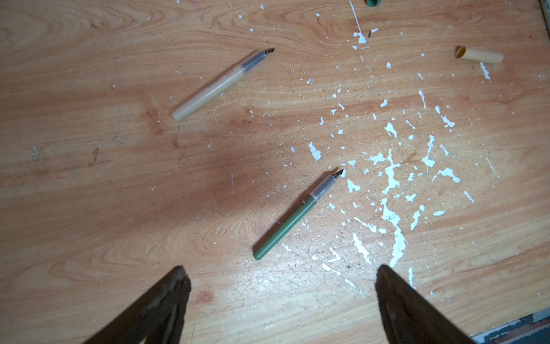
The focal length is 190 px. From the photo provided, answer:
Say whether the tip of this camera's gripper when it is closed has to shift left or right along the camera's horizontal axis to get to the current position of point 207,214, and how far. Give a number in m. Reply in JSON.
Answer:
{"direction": "left", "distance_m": 0.070}

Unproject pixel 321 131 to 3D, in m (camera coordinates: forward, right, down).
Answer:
(0.213, 0.048, -0.036)

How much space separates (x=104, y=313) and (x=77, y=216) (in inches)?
3.36

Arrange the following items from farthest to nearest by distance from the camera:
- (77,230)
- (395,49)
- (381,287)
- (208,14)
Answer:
1. (395,49)
2. (208,14)
3. (77,230)
4. (381,287)

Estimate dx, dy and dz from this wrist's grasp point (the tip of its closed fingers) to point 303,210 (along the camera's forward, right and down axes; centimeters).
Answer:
(10.0, 2.6, -0.9)

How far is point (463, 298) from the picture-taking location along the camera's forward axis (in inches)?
8.86

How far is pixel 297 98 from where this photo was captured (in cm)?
21.1

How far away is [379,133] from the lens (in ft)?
0.732

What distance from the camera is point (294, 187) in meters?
0.205

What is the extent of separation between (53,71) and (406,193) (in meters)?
0.377

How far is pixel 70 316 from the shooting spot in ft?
0.554

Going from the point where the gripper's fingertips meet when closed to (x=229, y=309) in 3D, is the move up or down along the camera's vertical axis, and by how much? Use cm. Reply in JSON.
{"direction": "down", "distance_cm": 8.0}

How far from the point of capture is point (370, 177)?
8.58 inches

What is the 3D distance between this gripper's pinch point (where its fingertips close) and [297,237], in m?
0.111

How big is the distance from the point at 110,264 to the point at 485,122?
44.7 cm

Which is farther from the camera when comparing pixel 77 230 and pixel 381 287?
pixel 77 230

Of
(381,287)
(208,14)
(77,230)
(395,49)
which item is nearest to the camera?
(381,287)

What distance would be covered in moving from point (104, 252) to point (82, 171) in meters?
0.073

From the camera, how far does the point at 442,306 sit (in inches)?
8.69

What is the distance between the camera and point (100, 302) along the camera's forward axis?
6.80 inches

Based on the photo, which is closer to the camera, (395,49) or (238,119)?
(238,119)

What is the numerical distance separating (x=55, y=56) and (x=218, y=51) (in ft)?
0.484

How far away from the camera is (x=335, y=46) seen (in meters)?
0.222

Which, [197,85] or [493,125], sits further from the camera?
[493,125]

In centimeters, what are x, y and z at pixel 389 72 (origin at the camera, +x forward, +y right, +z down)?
(23.0, 13.3, -10.5)

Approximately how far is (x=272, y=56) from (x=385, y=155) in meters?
0.165

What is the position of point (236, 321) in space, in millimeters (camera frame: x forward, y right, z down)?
(189, -41, 142)
